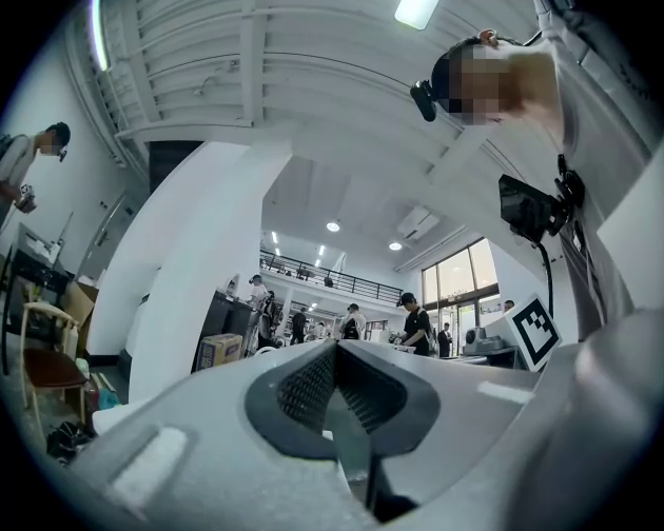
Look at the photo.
what's the real distance the spot at column 231, row 337 to the spot at column 336, row 301
Measure in centimetres. Round it.
556 cm
what's the real distance the spot at column 392, row 120 to the spot at column 433, row 194
Measure in centimetres. Round it.
81 cm
what's the real distance the spot at column 463, row 141 to the spot at column 312, row 276
Measure in centimetres. Round it.
632 cm
Estimate depth: the spot at column 463, row 141. Measure in centimetres. Round it.
90 cm
Report the depth value at the spot at column 392, row 120. Measure in centimetres. Round it.
103 cm
Tell me the distance from the viewpoint to the spot at column 312, row 276. Measure in centimetres. Round it.
671 cm
Please report the distance between the lens and the spot at column 336, row 301. Measure in centimetres. Round it.
653 cm
